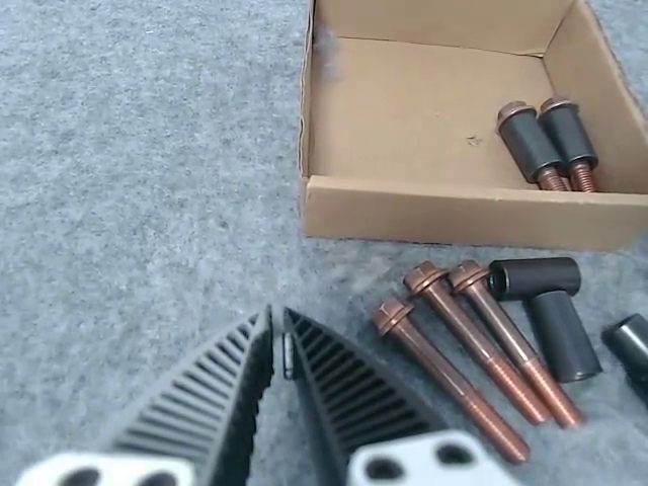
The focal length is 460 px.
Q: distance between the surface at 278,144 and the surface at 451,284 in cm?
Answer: 11.1
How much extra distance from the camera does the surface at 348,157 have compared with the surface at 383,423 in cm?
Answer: 14.3
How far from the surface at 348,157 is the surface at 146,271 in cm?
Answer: 10.9
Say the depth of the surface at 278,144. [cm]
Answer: 23.3
